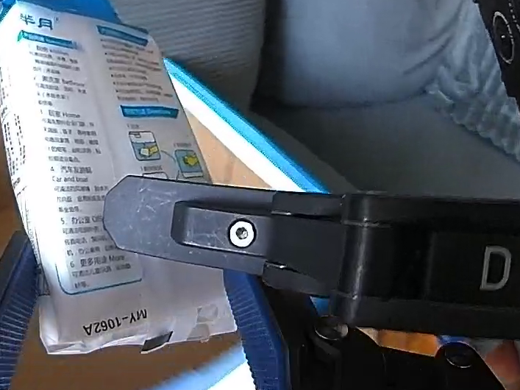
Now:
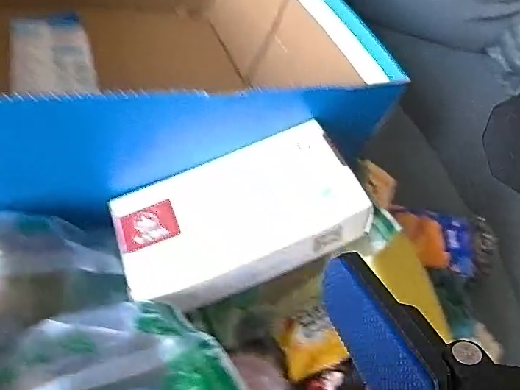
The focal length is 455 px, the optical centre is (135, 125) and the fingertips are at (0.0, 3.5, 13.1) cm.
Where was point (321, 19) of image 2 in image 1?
[260, 173]
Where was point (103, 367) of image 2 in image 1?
out of view
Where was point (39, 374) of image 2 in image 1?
out of view
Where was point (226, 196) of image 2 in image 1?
out of view
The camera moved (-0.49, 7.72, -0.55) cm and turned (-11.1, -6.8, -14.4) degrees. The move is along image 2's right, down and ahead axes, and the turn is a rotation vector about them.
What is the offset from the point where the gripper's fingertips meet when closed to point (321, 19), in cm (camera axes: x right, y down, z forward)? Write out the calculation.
Same point in image 1: (260, 173)
Lens distortion: too large to triangulate
Depth by eye ≈ 27.6 cm
Right of the camera ≈ 12.2 cm
Down from the camera ≈ -7.0 cm
From the fingertips = (right, down, depth) - fingertips = (12.2, -7.0, 27.6) - (0.0, 3.5, 13.1) = (12.2, -10.5, 14.5) cm
Would the fingertips close on that exact spot? no
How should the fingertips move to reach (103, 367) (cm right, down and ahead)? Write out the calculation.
Same point in image 1: out of view, so can't triangulate
Depth by eye ≈ 13.6 cm
Right of the camera ≈ -1.1 cm
Down from the camera ≈ 8.1 cm
From the fingertips = (right, down, depth) - fingertips = (-1.1, 8.1, 13.6) - (0.0, 3.5, 13.1) = (-1.1, 4.6, 0.5) cm
Would the fingertips close on that exact spot? no
